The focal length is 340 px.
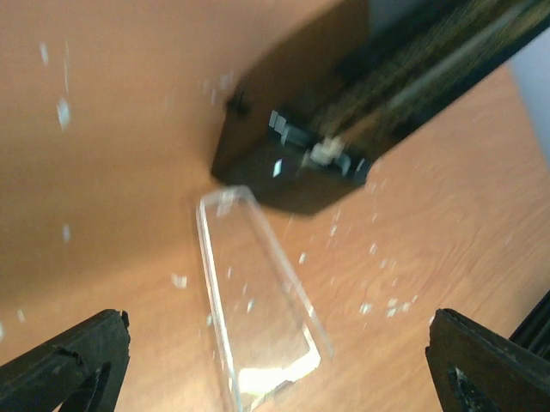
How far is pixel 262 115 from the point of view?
0.20 metres

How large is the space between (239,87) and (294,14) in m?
0.12

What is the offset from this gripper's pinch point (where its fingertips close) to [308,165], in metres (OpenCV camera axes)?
(0.021, -0.061, 0.114)

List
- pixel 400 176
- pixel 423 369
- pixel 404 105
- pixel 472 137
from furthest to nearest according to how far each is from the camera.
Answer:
pixel 472 137, pixel 400 176, pixel 423 369, pixel 404 105

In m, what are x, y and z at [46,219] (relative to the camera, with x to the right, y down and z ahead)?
(-0.122, 0.007, 0.181)

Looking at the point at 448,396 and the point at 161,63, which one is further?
the point at 161,63

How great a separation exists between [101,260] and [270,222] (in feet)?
0.38

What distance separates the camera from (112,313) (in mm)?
88

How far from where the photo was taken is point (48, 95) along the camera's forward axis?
0.20m

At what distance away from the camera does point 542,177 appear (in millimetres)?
552

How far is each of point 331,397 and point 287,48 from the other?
0.824ft

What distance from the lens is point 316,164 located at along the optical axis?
20.9 centimetres

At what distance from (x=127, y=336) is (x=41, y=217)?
4.80 inches

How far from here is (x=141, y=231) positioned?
205 millimetres

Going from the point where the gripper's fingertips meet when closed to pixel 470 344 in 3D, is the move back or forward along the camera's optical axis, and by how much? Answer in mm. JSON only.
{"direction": "back", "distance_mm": 23}

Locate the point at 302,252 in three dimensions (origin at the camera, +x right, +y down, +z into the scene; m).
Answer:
(0.024, 0.036, 0.264)

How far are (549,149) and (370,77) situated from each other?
0.61 m

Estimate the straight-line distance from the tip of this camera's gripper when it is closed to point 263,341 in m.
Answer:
0.15

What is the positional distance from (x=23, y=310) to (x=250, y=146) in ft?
0.48

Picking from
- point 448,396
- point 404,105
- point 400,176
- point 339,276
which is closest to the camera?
point 448,396

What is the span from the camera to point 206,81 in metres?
0.25

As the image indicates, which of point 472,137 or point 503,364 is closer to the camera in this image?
point 503,364

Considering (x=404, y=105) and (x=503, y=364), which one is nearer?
(x=503, y=364)

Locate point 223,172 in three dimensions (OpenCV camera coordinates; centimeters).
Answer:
(-3.3, -2.4, 22.8)

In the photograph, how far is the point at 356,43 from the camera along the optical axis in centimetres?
16.1

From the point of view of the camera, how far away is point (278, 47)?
0.768ft

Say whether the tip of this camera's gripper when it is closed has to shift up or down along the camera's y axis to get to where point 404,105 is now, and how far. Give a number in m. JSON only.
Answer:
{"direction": "up", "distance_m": 0.087}
